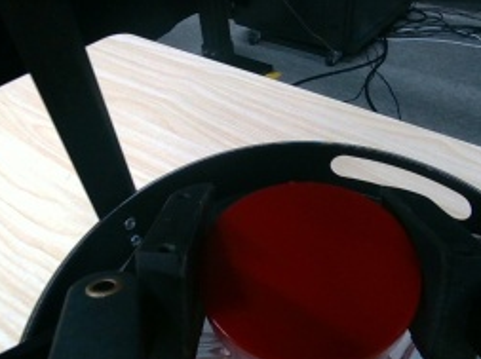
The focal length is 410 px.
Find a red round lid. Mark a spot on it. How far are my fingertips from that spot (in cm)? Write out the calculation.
Where the fingertips would meet: pixel (292, 213), depth ≈ 11.2 cm
Red round lid: pixel (312, 268), depth ≈ 7.9 cm
Forward = object depth - fingertip depth = 7.9 - 11.2 = -3.3 cm
Right of the fingertips ≈ 0.1 cm
Down from the fingertips ≈ 0.9 cm
Straight-line distance = √(forward² + right² + down²) = √((-3.3)² + 0.1² + 0.9²) = 3.4 cm
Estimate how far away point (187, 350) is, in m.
0.074
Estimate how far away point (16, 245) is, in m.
0.273
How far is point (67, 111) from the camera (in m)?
0.184
